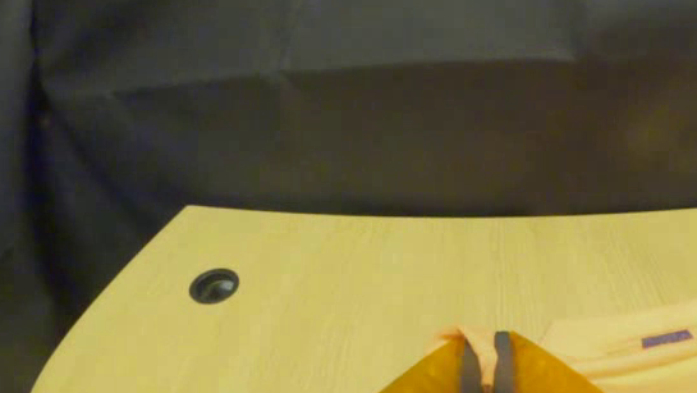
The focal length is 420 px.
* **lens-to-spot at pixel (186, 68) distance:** 19.2 inches.
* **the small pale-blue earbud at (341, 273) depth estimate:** Not visible.
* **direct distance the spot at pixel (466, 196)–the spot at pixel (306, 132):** 7.9 inches.
